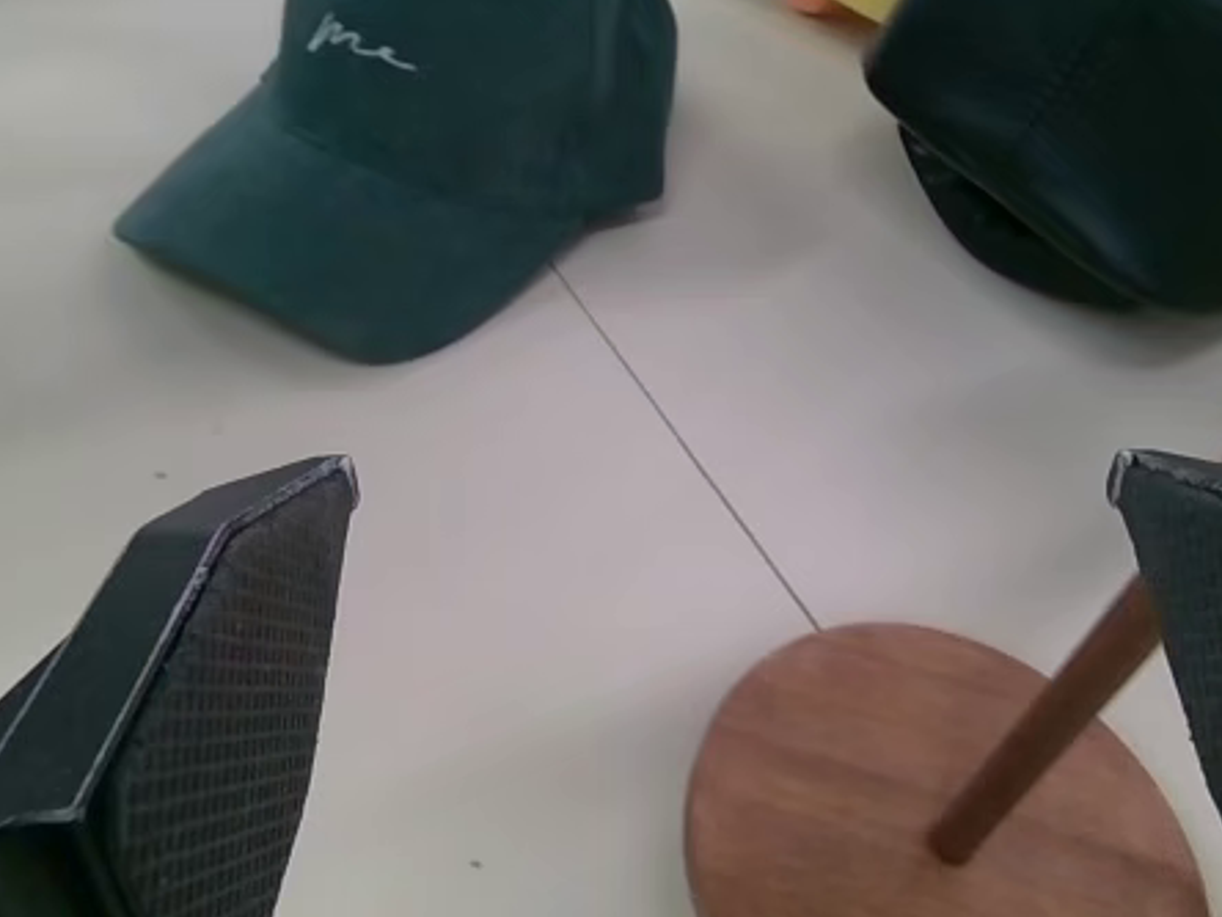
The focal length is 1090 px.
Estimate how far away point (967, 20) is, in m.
0.446
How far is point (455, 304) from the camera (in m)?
0.417
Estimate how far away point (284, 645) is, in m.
0.084
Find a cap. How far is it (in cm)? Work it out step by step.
Position in the image: (430, 100)
Edges: (281, 22), (598, 227)
Span in the image = sqrt((598 - 281)^2 + (227 - 22)^2) = 378 px
Real span: about 15.3 cm
Depth = focal length * real span / span in the image = 1090 * 15.3 / 378 = 44.1 cm
